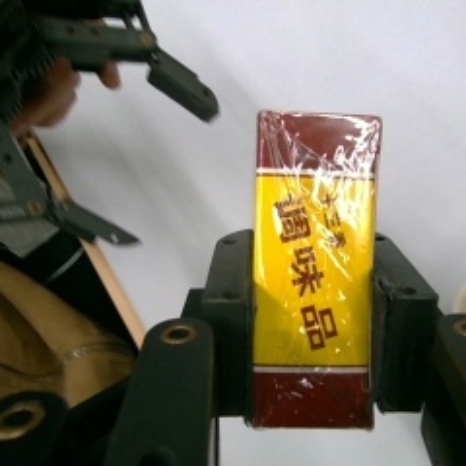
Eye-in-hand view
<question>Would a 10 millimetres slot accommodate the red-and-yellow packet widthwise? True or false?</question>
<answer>False</answer>
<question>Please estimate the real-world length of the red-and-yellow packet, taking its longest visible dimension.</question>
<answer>About 61 millimetres</answer>
